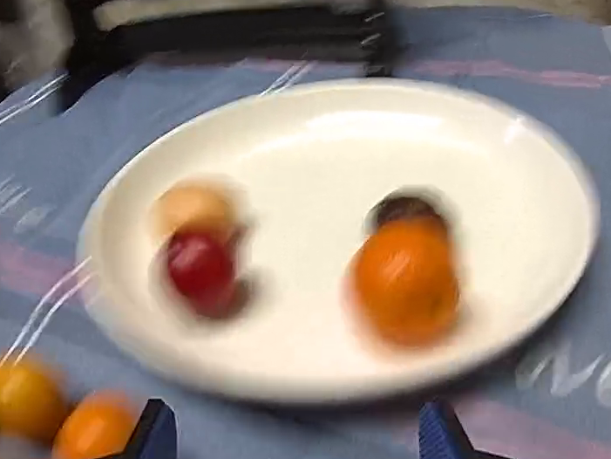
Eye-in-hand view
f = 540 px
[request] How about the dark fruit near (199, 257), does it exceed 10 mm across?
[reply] Yes
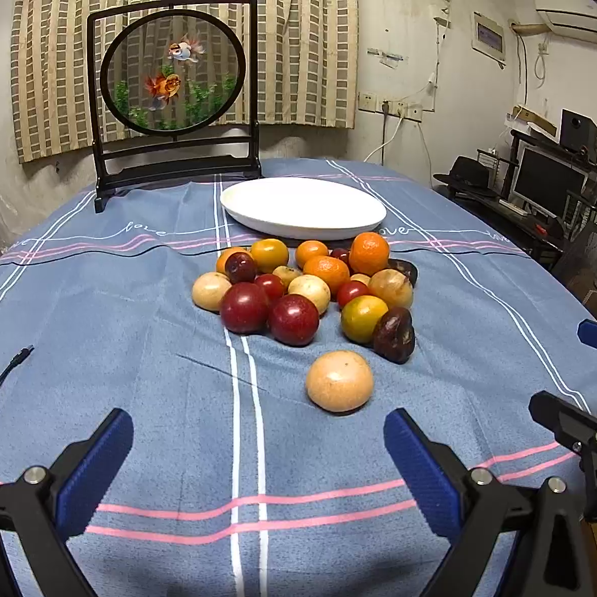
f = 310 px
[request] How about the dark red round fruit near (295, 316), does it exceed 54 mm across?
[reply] No
